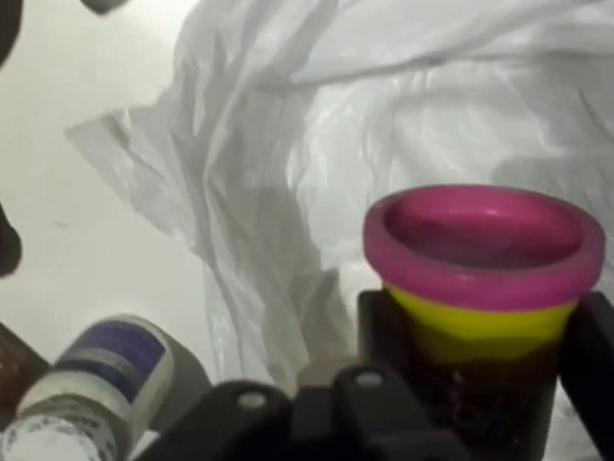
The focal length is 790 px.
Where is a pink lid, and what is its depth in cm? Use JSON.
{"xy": [479, 247], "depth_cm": 18.4}
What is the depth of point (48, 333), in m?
0.362
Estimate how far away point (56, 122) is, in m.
0.332
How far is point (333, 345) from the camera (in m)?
0.347
